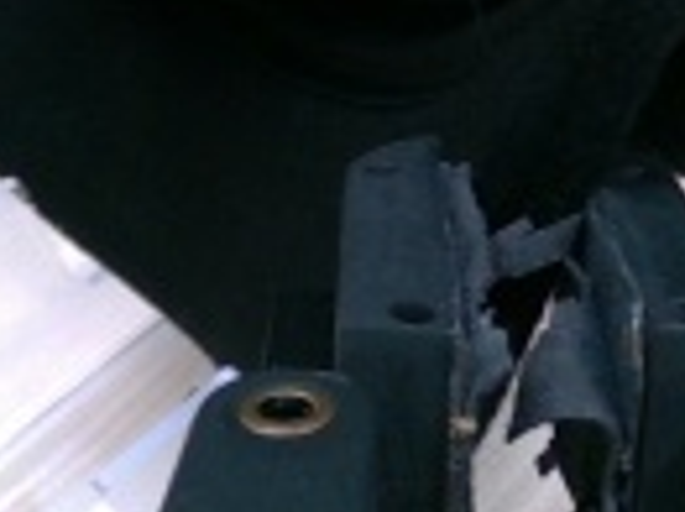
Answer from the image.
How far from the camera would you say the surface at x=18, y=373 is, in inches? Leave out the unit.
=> 10.9
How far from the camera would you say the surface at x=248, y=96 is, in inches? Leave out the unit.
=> 7.0
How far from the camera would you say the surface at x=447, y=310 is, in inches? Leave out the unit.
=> 3.2
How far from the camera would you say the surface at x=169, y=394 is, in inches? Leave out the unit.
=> 10.6
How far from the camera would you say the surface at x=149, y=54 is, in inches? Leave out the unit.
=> 7.3
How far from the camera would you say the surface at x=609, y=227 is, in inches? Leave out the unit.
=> 3.7
